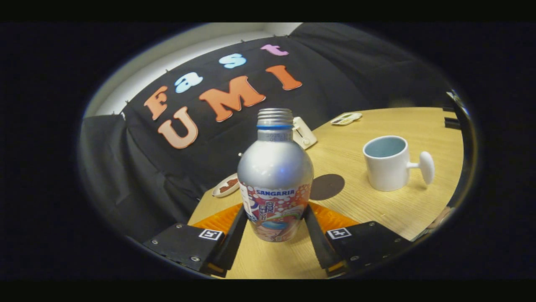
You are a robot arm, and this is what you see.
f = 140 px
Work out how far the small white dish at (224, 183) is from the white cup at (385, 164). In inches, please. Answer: 26.2 inches
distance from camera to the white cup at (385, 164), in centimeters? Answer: 12.9 centimeters
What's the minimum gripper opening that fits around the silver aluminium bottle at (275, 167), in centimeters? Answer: 6.0 centimeters
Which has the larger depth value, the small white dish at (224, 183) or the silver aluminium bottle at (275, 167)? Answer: The small white dish
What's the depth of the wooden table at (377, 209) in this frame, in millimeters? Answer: 139 millimeters
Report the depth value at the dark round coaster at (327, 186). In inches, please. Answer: 10.1 inches
